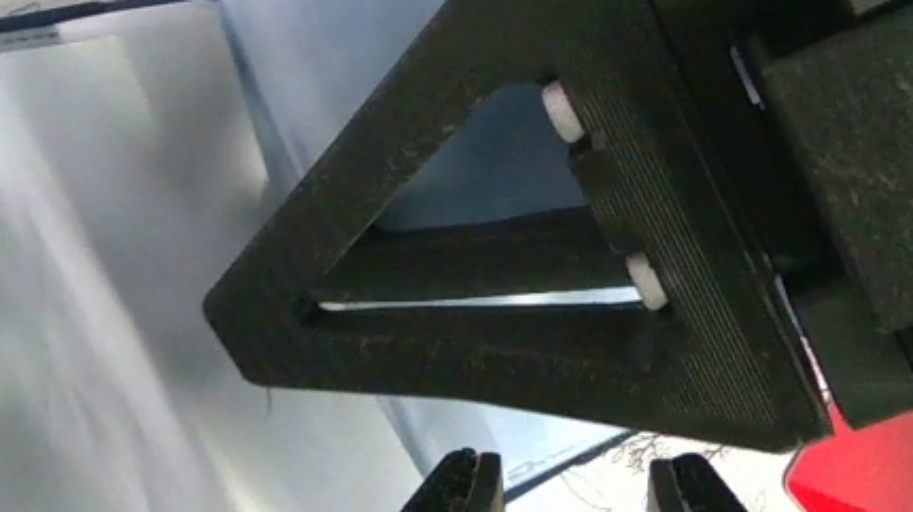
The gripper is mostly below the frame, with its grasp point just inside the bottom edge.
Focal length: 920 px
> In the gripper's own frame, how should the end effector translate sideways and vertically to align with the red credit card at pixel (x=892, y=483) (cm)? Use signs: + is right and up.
(7.5, -8.6)
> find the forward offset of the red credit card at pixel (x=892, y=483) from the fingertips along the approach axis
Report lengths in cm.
9.4
